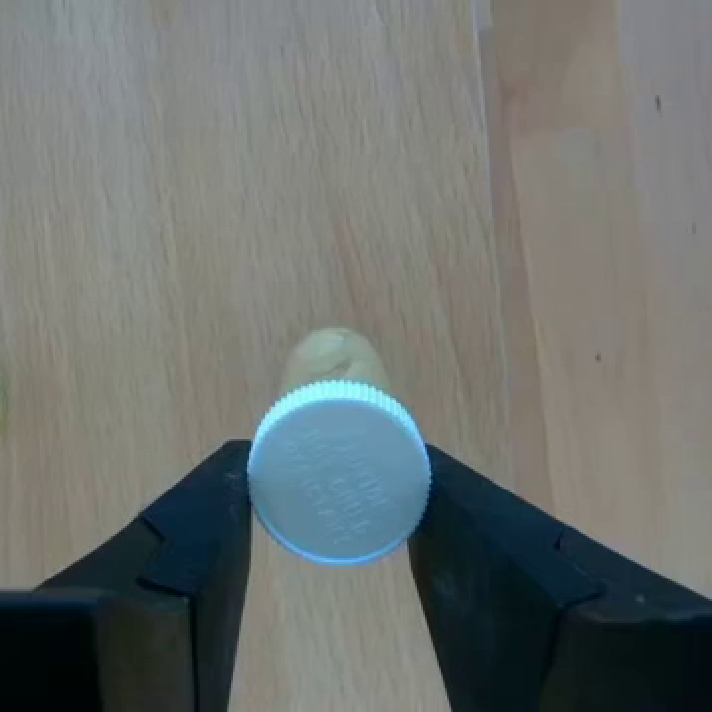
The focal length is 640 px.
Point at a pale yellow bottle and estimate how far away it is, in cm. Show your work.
Position in the image: (337, 461)
Opposite edges: (265, 416), (428, 487)
Apparent size = sqrt((428 - 265)**2 + (487 - 416)**2) = 178 px
True size ~ 2.5 cm
Depth = focal length * true size / apparent size = 640 * 2.5 / 178 = 9.0 cm
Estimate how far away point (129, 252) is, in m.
0.163
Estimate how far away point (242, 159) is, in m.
0.154
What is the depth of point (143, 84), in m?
0.156
